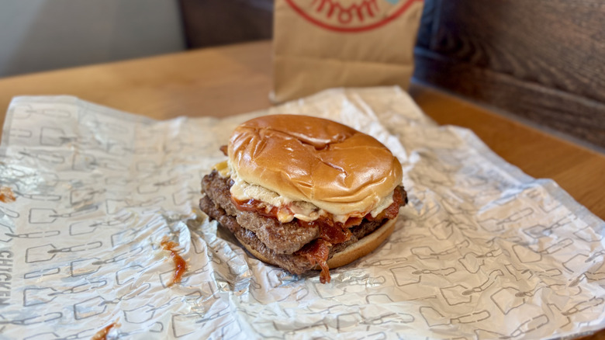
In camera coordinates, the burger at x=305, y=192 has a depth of 30.5 centimeters.
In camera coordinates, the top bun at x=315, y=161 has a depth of 32.3 centimeters.
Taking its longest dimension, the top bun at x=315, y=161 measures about 10.6 centimeters.
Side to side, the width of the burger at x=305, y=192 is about 12.2 centimeters.
